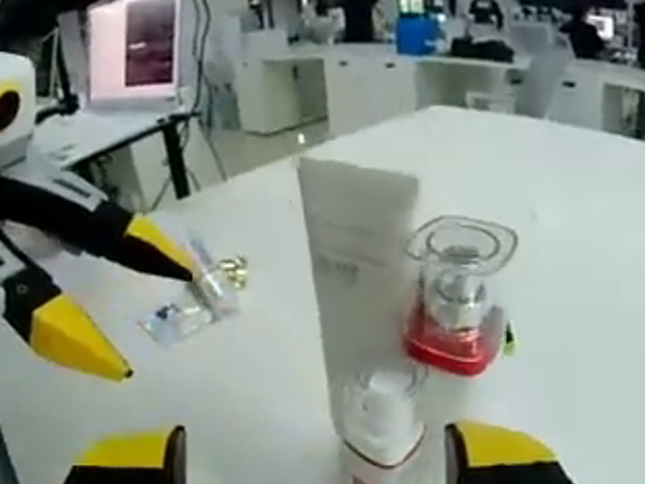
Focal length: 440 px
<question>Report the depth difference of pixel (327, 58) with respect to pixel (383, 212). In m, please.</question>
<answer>About 2.766 m.</answer>
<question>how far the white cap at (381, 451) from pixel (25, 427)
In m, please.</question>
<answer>About 0.299 m.</answer>
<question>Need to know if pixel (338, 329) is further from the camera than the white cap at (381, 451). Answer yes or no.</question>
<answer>Yes.</answer>
